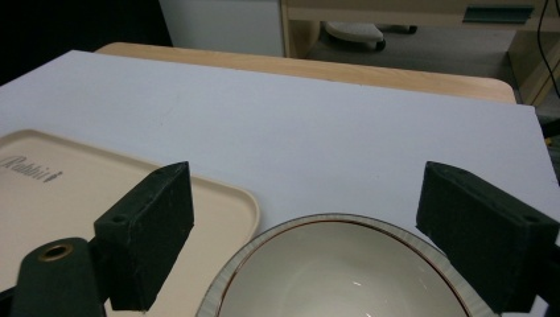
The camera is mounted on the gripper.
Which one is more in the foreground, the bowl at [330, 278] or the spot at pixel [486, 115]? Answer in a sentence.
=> Between the bowl at [330, 278] and the spot at pixel [486, 115], the one closer to the camera is the bowl at [330, 278].
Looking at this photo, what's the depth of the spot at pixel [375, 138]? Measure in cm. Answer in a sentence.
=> The distance from the camera to the spot at pixel [375, 138] comes out to 31.7 cm.
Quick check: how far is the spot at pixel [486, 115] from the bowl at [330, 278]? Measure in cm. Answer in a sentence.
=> The bowl at [330, 278] lies at a distance from the spot at pixel [486, 115] of about 27.5 cm.
